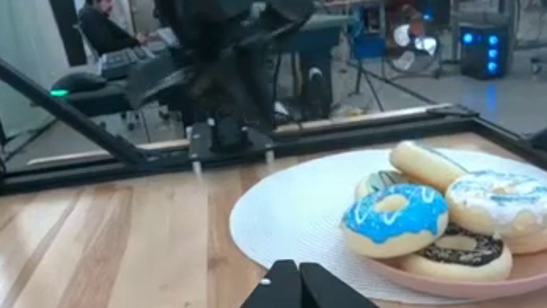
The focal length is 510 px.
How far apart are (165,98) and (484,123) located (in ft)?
1.672

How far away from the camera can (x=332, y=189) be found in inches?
24.24

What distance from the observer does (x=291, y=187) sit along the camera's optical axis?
0.633 metres

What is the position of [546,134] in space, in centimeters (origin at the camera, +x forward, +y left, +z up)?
(64.2, -33.2, 2.3)

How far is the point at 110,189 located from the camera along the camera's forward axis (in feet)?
2.301

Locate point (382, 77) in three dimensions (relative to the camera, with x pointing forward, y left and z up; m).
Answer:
(4.014, -0.828, 0.574)

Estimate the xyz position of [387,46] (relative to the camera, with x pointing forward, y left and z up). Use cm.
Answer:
(400.6, -85.9, 80.9)

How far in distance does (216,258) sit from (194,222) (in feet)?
0.308

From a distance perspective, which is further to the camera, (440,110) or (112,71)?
(112,71)

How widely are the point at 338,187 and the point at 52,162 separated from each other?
0.462 metres

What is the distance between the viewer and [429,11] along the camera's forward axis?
3950 mm

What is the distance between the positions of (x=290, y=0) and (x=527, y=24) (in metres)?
4.119

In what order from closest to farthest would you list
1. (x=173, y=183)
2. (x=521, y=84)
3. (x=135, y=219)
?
(x=135, y=219) < (x=173, y=183) < (x=521, y=84)

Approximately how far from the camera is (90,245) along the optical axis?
53.9 cm

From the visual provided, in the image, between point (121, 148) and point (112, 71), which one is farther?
point (112, 71)

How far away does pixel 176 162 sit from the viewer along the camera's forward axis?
739 mm

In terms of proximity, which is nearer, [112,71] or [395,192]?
[395,192]

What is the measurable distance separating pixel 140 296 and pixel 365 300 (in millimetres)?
386

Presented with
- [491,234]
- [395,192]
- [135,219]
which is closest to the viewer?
[491,234]

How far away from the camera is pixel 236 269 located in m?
0.463

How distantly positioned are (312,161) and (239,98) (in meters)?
0.292

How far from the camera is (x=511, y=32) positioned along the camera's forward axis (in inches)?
156.55

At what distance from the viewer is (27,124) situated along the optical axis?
3387 millimetres
